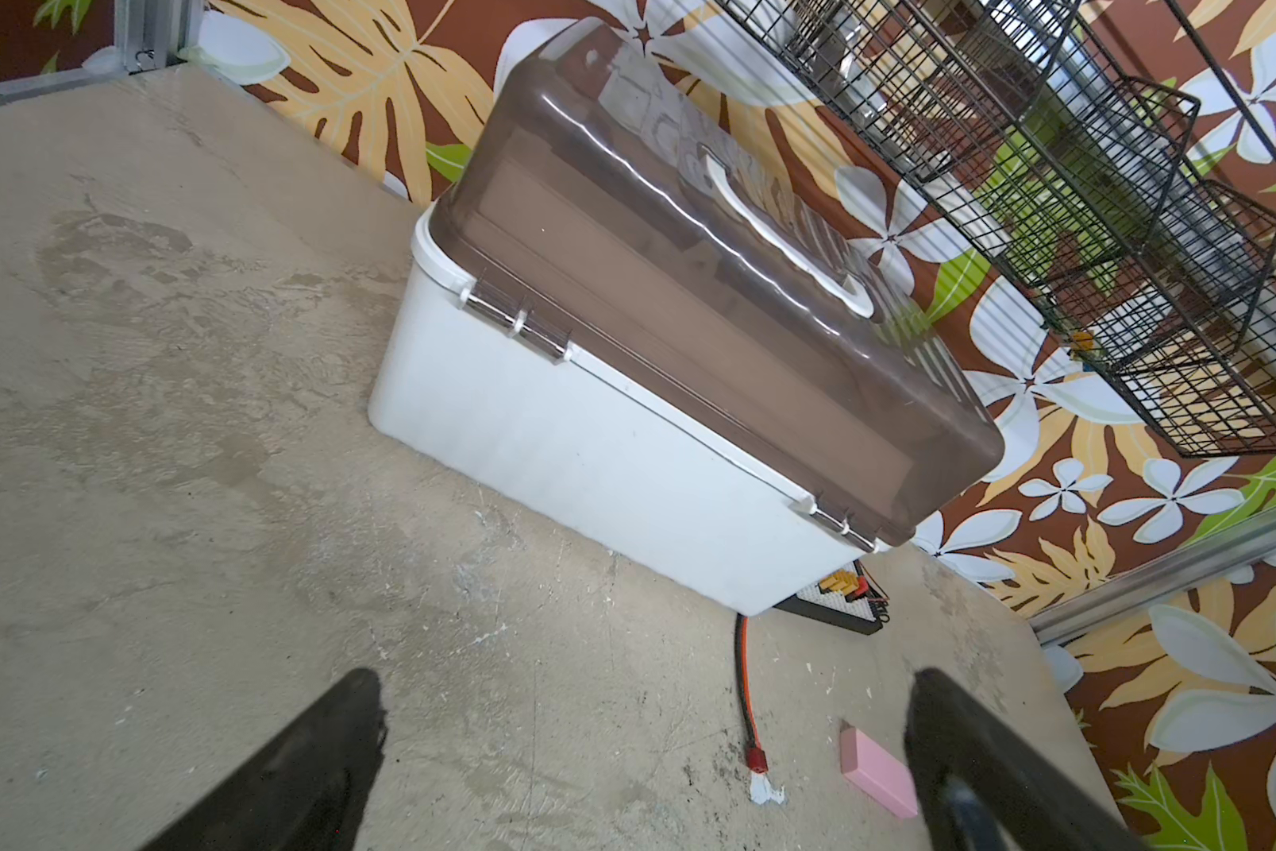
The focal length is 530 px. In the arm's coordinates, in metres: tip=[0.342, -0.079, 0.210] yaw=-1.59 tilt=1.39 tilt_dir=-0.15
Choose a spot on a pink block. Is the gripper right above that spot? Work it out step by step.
Pink block: at (880, 771)
Going straight down, the gripper lands: below the image
Error right in the image ≈ 0.339 m
Error up in the image ≈ 0.094 m
Image right, in the arm's axes = (cos(yaw), sin(yaw)) = (cos(-1.59), sin(-1.59)) = (-0.019, -1.000)
Image up, in the arm's axes = (-sin(yaw), cos(yaw)) = (1.000, -0.019)
Move = error right · image right + error up · image up = 0.339 · (-0.019, -1.000) + 0.094 · (1.000, -0.019) = (0.088, -0.341) m
New position = tip + move = (0.342, -0.079) + (0.088, -0.341) = (0.430, -0.420) m
Length of the move = √(0.088² + (-0.341)²) = 0.352 m
Lined up (within 0.02 m)? 0.352 ≥ 0.02, so no
